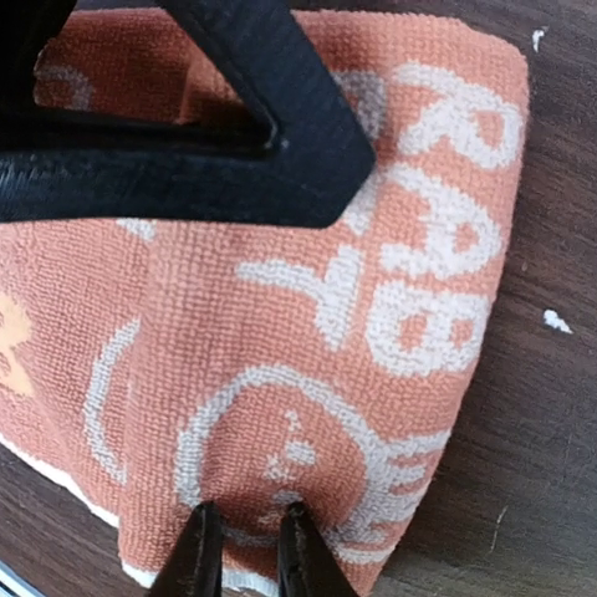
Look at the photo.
fingertip distance (the cloth seen at (250, 373)): 4.3cm
